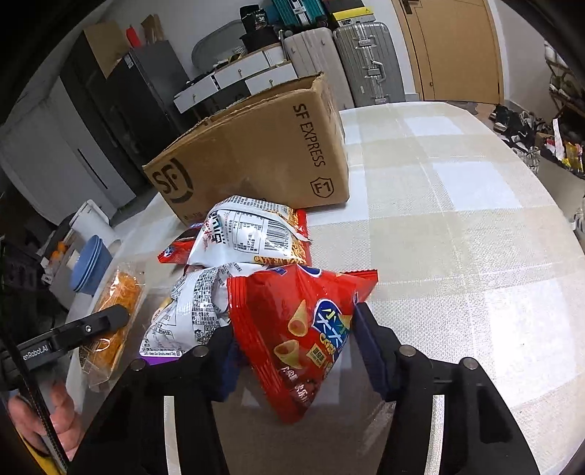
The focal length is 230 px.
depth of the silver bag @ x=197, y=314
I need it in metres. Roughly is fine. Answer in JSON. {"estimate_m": 0.12}
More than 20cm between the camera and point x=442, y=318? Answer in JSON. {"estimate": false}
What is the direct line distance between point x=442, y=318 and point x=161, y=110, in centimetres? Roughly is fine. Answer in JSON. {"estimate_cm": 240}
